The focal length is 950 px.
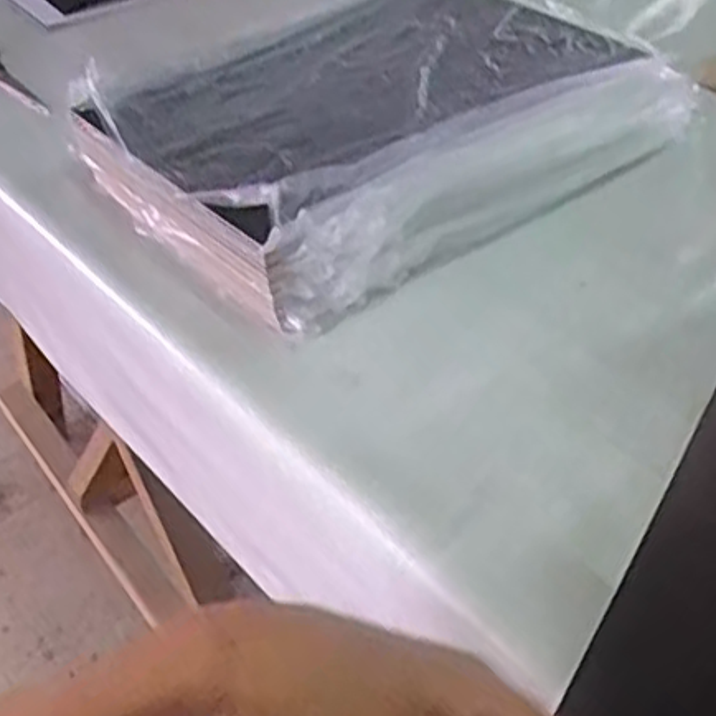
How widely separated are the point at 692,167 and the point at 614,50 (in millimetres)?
107

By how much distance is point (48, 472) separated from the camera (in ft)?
4.741

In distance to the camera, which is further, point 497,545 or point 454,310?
point 454,310

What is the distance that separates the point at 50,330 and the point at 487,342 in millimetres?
781

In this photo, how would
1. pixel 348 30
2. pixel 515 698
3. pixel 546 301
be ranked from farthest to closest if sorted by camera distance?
pixel 348 30
pixel 546 301
pixel 515 698

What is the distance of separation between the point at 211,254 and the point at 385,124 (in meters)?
0.149

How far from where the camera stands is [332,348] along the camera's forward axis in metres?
0.581

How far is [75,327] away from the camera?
120.4cm

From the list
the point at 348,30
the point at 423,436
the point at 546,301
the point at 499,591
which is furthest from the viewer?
the point at 348,30

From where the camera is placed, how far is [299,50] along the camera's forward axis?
699 mm

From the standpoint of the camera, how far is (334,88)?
2.184 ft

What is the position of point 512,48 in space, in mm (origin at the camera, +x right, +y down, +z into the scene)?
(115, -231, 702)

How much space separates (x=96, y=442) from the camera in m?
1.159

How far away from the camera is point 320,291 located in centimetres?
56.7

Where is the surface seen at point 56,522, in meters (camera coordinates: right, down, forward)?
(-0.436, 0.237, 1.376)

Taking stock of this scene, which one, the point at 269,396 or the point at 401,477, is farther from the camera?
the point at 269,396

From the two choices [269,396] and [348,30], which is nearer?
[269,396]

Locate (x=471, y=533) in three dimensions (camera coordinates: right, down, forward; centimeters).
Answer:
(5.7, 8.8, 47.8)

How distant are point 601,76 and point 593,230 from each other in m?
0.106

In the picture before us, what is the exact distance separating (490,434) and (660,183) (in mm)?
291

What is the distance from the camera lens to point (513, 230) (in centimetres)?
64.8

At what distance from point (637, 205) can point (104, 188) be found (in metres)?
0.388

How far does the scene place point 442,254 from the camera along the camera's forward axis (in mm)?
631
